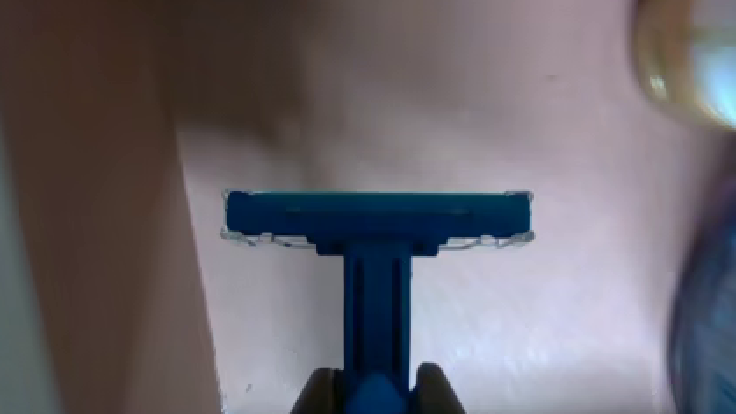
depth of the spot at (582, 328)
Roughly 16.7 cm.
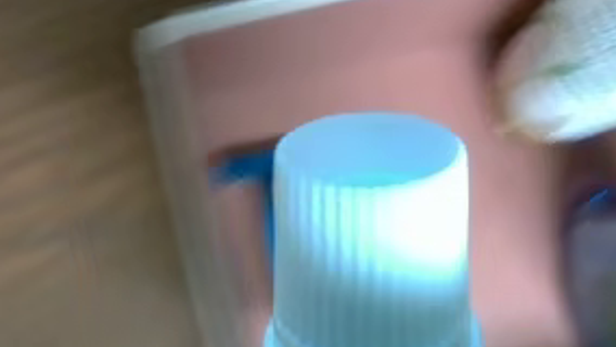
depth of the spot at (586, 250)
Roughly 27.1 cm.
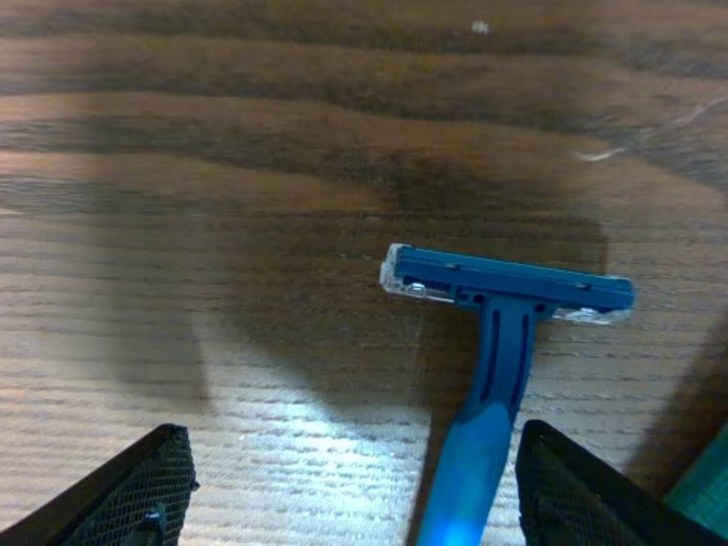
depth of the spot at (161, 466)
Roughly 8.0 cm.
